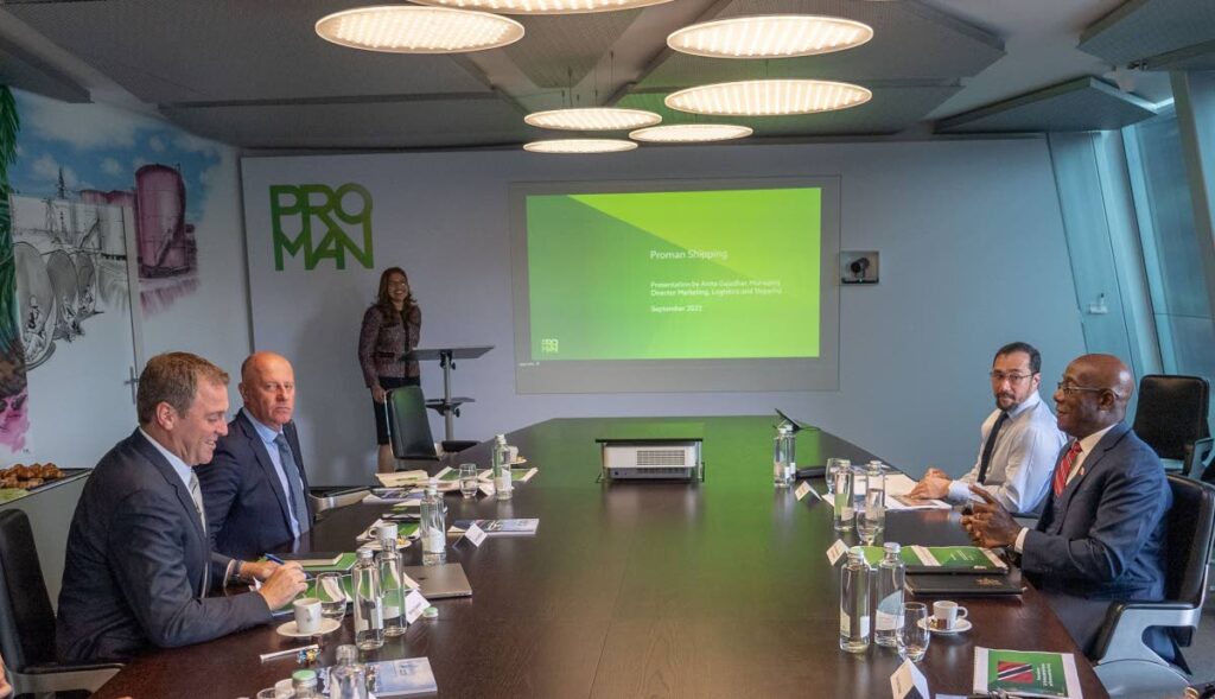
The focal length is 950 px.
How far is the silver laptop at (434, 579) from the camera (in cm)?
257.8
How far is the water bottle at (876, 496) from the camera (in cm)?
303.1
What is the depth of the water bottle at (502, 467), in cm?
369.3
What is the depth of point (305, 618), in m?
2.229
